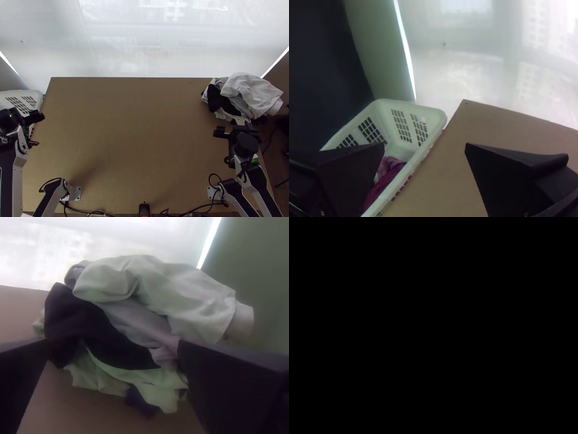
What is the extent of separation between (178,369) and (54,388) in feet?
0.613

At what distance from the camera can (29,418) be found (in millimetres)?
232

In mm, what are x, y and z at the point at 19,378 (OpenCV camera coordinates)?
(-50, 24, 73)

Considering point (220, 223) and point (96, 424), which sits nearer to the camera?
point (96, 424)

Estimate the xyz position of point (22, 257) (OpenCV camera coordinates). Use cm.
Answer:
(-36.8, -19.7, 52.9)

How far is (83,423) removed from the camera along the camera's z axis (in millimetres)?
264

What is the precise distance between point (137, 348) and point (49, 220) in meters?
0.477

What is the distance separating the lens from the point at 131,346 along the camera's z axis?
27.7 cm

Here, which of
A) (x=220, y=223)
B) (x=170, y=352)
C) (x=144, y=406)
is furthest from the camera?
(x=220, y=223)

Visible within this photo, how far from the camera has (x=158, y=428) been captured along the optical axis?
0.302 metres

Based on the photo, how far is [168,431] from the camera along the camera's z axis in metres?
0.302

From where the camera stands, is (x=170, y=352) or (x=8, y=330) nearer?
(x=170, y=352)

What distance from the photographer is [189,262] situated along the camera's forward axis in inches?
30.31

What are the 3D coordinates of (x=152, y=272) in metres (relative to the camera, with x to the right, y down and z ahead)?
(0.012, -0.070, 0.271)

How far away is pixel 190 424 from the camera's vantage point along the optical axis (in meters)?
0.327

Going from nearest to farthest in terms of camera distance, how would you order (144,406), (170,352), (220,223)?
(170,352) < (144,406) < (220,223)

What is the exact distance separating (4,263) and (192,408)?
2.086 ft

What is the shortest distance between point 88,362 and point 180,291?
0.577ft

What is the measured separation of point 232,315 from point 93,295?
19.6 centimetres

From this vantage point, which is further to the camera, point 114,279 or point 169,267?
point 169,267

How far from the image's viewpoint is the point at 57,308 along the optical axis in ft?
1.031

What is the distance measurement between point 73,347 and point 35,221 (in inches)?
17.13

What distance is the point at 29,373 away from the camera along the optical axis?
0.269 ft
